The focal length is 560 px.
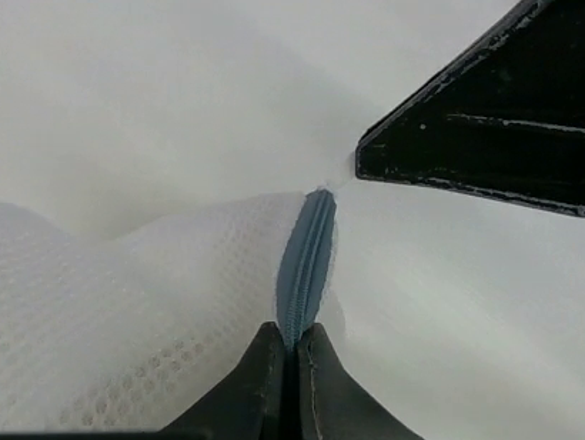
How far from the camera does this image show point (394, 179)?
19.4 centimetres

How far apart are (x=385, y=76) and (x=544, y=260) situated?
0.633 ft

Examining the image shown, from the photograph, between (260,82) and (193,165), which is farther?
(260,82)

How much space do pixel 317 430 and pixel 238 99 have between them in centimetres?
37.0

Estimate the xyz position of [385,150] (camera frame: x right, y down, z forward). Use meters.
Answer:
(0.031, -0.023, 0.191)

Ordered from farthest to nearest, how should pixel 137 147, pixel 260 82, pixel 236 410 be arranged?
pixel 260 82
pixel 137 147
pixel 236 410

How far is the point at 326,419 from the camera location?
0.082m

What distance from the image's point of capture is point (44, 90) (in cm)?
39.1

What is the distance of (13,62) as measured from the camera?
0.397m

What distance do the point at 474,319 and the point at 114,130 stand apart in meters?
0.281

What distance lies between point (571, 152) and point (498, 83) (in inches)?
1.15

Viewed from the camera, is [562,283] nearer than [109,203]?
No

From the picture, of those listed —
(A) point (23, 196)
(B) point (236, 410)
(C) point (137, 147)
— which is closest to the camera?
(B) point (236, 410)

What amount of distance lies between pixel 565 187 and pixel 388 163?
5.6 cm

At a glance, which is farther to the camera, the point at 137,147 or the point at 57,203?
the point at 137,147

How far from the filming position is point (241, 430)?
7.7cm

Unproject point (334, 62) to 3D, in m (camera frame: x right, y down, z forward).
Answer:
(0.034, -0.127, 0.464)

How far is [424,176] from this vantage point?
0.620 feet

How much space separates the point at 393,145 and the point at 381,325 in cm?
20.1

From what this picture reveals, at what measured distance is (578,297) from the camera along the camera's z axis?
1.349ft

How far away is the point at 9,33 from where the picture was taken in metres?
0.407

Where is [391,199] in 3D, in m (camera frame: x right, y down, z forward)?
(0.073, -0.015, 0.414)

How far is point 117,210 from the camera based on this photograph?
36.1 centimetres
